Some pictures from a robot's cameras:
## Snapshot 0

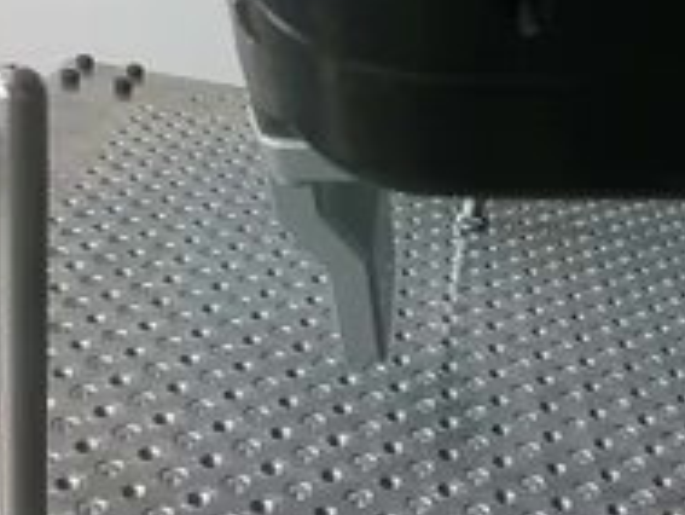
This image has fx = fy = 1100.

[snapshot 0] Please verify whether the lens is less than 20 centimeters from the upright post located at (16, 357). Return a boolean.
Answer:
false
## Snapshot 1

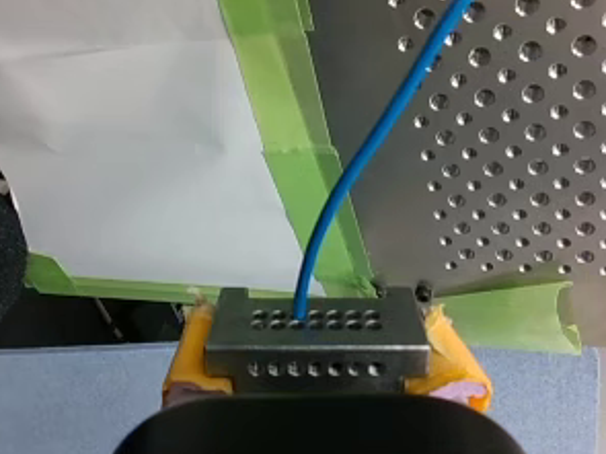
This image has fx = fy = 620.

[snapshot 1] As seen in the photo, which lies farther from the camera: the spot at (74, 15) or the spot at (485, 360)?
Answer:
spot at (485, 360)
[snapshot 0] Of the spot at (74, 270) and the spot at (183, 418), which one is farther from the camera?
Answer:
spot at (74, 270)
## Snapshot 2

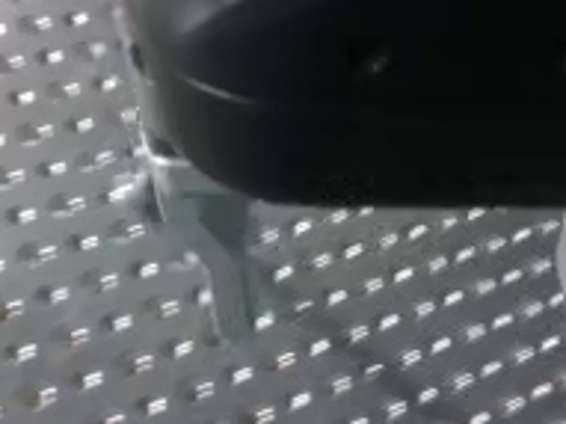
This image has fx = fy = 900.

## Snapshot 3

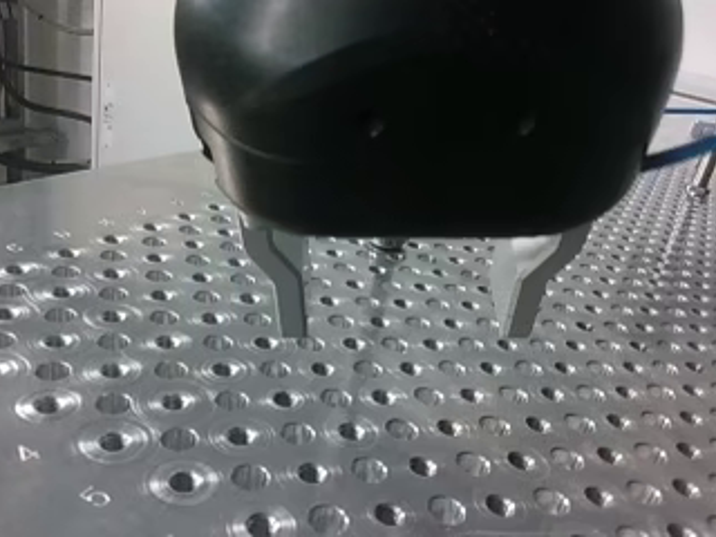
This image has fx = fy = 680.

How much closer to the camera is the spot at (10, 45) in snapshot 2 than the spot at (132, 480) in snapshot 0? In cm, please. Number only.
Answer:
5.0
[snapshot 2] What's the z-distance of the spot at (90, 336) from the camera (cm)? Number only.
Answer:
27.0
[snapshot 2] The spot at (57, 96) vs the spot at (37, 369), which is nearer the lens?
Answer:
spot at (37, 369)
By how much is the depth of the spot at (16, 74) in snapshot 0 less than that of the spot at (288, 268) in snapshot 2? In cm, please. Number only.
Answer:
7.7
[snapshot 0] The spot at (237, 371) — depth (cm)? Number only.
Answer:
42.8
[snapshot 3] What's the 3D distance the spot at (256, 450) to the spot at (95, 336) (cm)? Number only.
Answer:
6.2
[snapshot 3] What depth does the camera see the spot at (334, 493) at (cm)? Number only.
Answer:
15.1
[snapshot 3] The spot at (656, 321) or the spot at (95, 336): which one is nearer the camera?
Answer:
spot at (95, 336)
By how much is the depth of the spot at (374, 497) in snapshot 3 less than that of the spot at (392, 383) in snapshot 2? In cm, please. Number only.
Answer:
13.8
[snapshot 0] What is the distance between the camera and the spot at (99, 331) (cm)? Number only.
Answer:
44.2
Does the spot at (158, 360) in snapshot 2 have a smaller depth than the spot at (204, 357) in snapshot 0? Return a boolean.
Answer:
true
